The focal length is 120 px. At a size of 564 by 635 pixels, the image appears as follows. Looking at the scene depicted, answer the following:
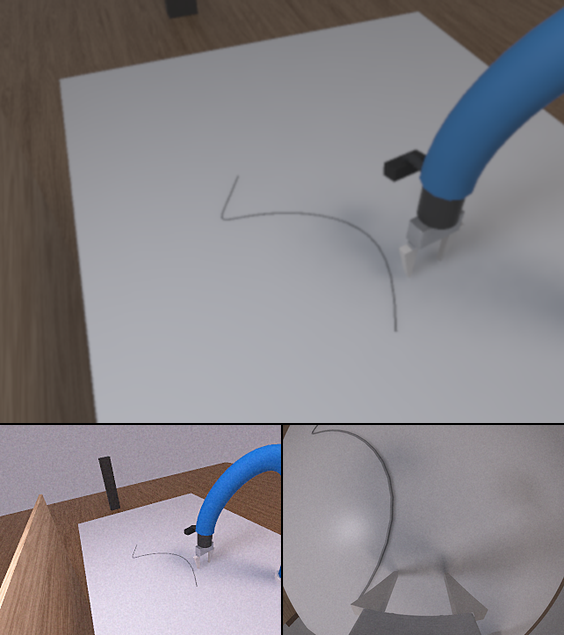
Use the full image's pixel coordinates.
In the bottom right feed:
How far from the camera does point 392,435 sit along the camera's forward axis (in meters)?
0.117

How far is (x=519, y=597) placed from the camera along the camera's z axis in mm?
162

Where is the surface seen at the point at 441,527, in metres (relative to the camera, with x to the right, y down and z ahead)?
(0.021, -0.003, 0.138)

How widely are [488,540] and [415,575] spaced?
0.352 ft

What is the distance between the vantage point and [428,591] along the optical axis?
15.4 centimetres

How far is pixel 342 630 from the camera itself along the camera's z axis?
0.628 feet

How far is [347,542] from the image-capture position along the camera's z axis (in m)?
0.143

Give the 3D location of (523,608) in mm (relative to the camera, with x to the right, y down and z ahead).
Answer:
(248, 196, 171)

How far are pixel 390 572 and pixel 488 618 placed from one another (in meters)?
0.220

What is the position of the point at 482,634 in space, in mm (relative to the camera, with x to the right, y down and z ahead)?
(145, 256, 183)

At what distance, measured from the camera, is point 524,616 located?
17.9 cm

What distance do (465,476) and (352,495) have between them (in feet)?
0.472

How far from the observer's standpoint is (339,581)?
15.6 cm

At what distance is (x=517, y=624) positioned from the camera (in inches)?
7.29

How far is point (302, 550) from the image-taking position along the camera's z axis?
0.486ft
